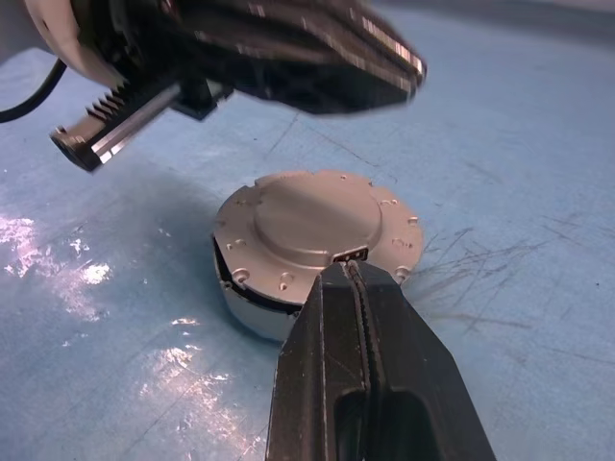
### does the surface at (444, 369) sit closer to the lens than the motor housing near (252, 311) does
yep

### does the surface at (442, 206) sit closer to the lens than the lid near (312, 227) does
nope

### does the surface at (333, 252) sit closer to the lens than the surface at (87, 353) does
yep

